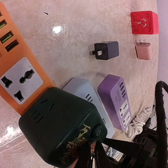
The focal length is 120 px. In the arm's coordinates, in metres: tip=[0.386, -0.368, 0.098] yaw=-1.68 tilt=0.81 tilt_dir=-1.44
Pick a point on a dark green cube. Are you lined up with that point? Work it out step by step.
Dark green cube: pixel (62, 129)
Going straight down, the gripper lands at: (42, 108)
Gap right in the image ≈ -0.020 m (measured in the arm's xy plane; from this camera angle, the point appears right of the landing spot)
Gap up in the image ≈ 0.023 m (measured in the arm's xy plane; from this camera angle, the point appears below the landing spot)
Image right, in the arm's axes = (cos(yaw), sin(yaw)) = (cos(-1.68), sin(-1.68)) = (-0.109, -0.994)
Image up, in the arm's axes = (-sin(yaw), cos(yaw)) = (0.994, -0.109)
Move = gap right * image right + gap up * image up = -0.020 * (-0.109, -0.994) + 0.023 * (0.994, -0.109) = (0.025, 0.017) m
Goal = tip + move = (0.386, -0.368) + (0.025, 0.017) = (0.411, -0.351) m
Length of the move = sqrt(0.025^2 + 0.017^2) = 0.030 m
Lined up (within 0.02 m)? 0.030 >= 0.02, so no
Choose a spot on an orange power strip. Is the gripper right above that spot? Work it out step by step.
Orange power strip: pixel (10, 66)
Going straight down, the gripper lands at: (42, 108)
Gap right in the image ≈ -0.040 m
Gap up in the image ≈ 0.067 m
Image right, in the arm's axes = (cos(yaw), sin(yaw)) = (cos(-1.68), sin(-1.68)) = (-0.109, -0.994)
Image up, in the arm's axes = (-sin(yaw), cos(yaw)) = (0.994, -0.109)
Move = gap right * image right + gap up * image up = -0.040 * (-0.109, -0.994) + 0.067 * (0.994, -0.109) = (0.071, 0.032) m
Goal = tip + move = (0.386, -0.368) + (0.071, 0.032) = (0.457, -0.336) m
Length of the move = sqrt(0.071^2 + 0.032^2) = 0.078 m
Lined up (within 0.02 m)? 0.078 >= 0.02, so no
